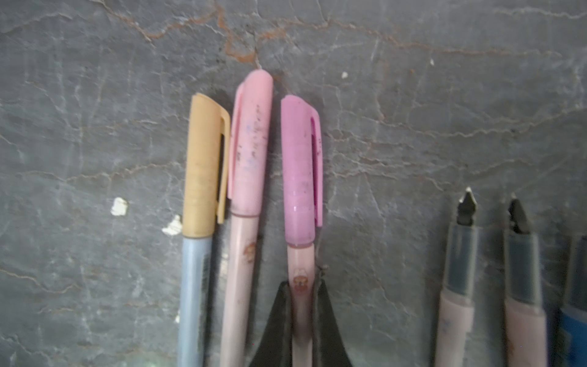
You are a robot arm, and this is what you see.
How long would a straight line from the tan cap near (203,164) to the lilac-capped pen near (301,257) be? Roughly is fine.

The lilac-capped pen near (301,257) lies at a distance from the tan cap near (203,164) of about 55mm.

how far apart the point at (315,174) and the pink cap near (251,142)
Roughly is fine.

The distance of the point at (315,174) from the pink cap near (251,142) is about 31mm.

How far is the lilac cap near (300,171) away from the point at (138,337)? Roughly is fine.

The direct distance between the lilac cap near (300,171) and the point at (138,337) works out to 111mm.

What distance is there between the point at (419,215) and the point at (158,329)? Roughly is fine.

distance from the point at (419,215) to the point at (158,329) is roughly 136mm

